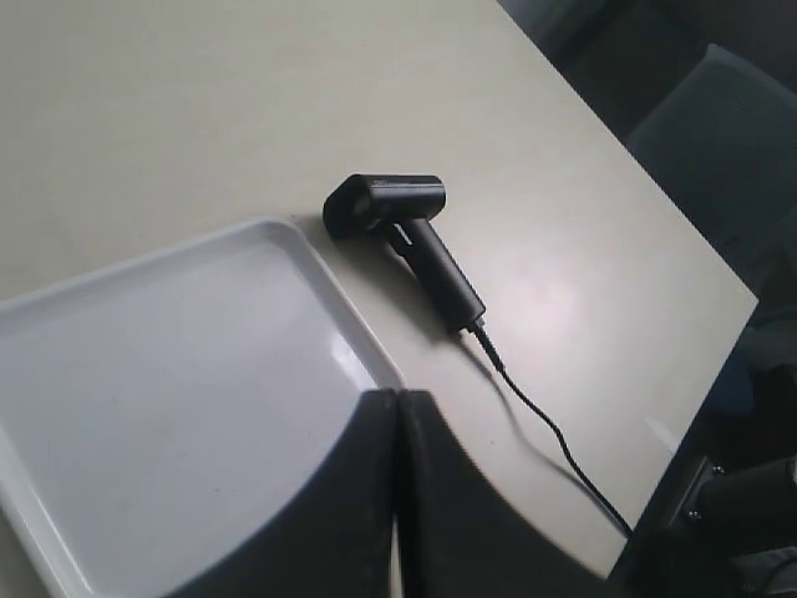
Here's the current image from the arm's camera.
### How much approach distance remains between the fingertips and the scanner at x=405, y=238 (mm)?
418

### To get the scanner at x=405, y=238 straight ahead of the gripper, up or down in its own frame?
down

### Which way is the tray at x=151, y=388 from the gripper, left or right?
left

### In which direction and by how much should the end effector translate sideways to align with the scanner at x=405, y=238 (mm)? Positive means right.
6

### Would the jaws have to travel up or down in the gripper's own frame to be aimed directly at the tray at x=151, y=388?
down

